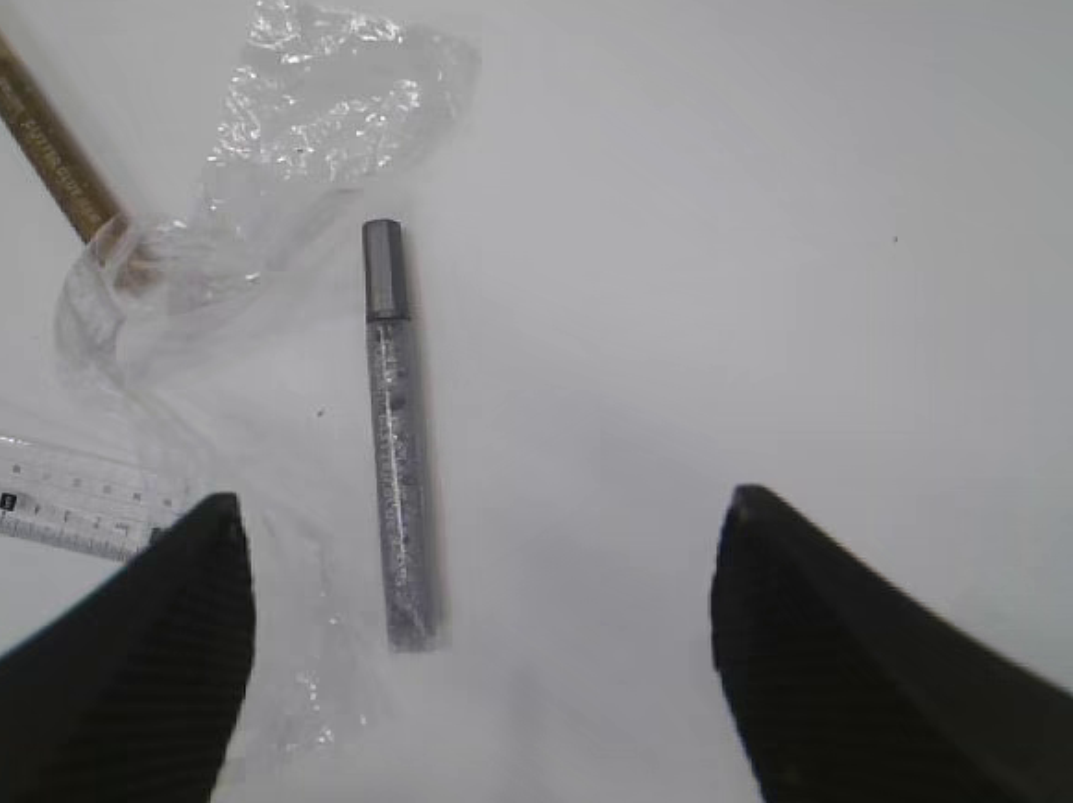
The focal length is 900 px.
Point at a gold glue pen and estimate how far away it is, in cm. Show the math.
Location: (30, 111)
Endpoints: (5, 127), (47, 99)
Apparent size = √((47 - 5)² + (127 - 99)²) = 50 px
Real size ≈ 1.6 cm
Depth = focal length × real size / apparent size = 900 × 1.6 / 50 = 28.8 cm
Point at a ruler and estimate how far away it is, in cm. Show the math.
Location: (21, 490)
Endpoints: (26, 538), (49, 443)
Apparent size = √((49 - 26)² + (538 - 443)²) = 98 px
Real size ≈ 3.0 cm
Depth = focal length × real size / apparent size = 900 × 3.0 / 98 = 27.6 cm
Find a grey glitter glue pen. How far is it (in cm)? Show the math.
Location: (392, 416)
Endpoints: (385, 219), (417, 650)
Apparent size = √((417 - 385)² + (650 - 219)²) = 432 px
Real size ≈ 12.8 cm
Depth = focal length × real size / apparent size = 900 × 12.8 / 432 = 26.7 cm
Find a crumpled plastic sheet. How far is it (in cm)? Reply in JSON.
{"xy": [289, 139], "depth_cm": 30.4}
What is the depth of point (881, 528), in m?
0.256
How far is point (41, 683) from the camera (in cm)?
7.6
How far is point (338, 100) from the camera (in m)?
0.303
